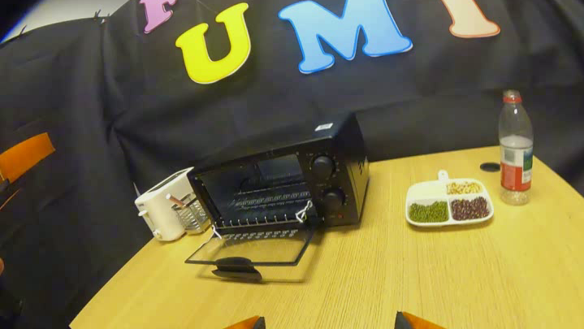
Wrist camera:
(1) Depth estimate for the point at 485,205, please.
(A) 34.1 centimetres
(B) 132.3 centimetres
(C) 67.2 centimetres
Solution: A
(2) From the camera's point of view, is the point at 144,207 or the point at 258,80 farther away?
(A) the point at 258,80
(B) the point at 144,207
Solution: A
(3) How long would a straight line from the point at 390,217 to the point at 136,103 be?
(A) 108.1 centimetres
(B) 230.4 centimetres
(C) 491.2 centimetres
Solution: A
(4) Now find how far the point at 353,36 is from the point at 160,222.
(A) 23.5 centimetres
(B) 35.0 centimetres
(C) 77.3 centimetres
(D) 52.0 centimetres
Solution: C
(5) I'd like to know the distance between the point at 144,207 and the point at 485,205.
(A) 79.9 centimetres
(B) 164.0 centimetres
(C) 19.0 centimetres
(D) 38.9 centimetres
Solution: A
